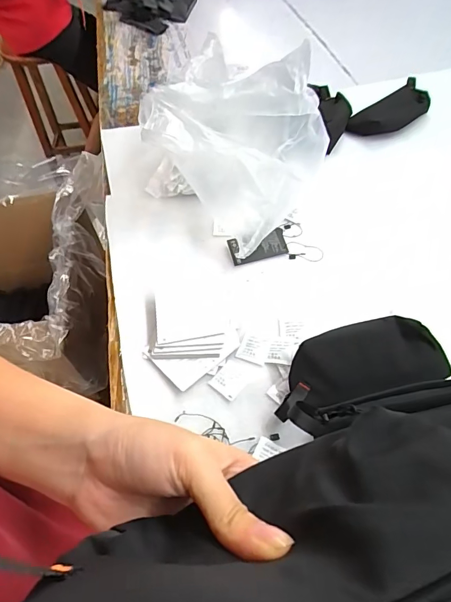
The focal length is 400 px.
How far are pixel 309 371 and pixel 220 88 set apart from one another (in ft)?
1.383

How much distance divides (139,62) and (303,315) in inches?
39.13

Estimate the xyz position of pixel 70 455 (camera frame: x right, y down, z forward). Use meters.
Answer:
(-0.081, 0.081, 0.210)

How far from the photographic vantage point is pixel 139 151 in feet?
2.776

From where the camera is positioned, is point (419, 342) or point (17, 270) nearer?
point (419, 342)

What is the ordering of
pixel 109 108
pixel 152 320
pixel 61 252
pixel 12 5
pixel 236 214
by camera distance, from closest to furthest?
pixel 152 320, pixel 236 214, pixel 61 252, pixel 109 108, pixel 12 5

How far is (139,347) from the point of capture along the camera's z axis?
0.546 metres

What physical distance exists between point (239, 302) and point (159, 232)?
0.217 meters

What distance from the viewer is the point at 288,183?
0.637 m

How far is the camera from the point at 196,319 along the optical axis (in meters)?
0.556

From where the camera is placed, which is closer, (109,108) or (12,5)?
(109,108)

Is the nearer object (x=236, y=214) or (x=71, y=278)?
(x=236, y=214)

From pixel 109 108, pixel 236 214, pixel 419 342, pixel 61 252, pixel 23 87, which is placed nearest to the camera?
pixel 419 342

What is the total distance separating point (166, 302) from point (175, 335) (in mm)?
77

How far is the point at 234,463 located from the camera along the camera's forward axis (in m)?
0.212

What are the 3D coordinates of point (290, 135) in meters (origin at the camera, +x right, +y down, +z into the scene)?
(0.103, -0.263, 0.637)

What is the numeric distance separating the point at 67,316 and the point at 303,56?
0.605 meters

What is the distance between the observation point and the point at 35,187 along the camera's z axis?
3.410 ft

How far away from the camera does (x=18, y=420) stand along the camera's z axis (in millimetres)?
227

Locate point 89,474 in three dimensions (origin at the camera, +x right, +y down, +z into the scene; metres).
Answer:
(-0.069, 0.088, 0.203)

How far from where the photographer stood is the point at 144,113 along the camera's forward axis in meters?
0.666

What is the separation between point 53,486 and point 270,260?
48.9 cm

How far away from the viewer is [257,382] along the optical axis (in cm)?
50.7
